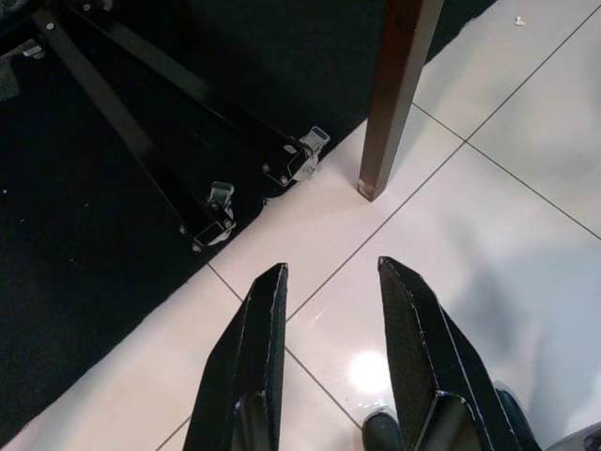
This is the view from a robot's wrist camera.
Input: Camera distance of the spot at 533,310, in cm?
Output: 68
Input: how far the table leg seen at 394,95 from the spot at 533,310
I need it in cm.
Output: 48
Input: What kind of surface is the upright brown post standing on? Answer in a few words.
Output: A pale tiled floor
Input: Please identify which of the spot at 148,406 and the table leg seen at 394,95 is nearest the camera.
Output: table leg seen at 394,95
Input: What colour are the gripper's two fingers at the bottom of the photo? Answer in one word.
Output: Black
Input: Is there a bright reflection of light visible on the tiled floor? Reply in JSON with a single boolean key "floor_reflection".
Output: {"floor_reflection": true}
